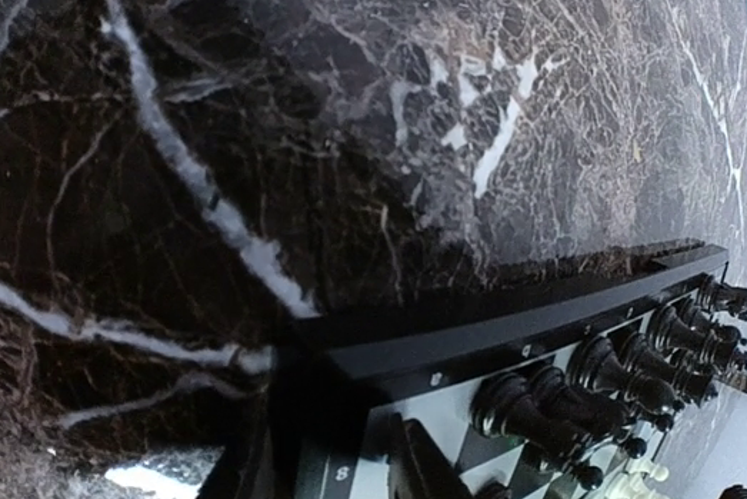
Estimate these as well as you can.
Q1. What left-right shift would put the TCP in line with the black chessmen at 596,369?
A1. Right: 78 millimeters

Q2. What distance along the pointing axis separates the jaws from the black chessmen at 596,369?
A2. 26 millimeters

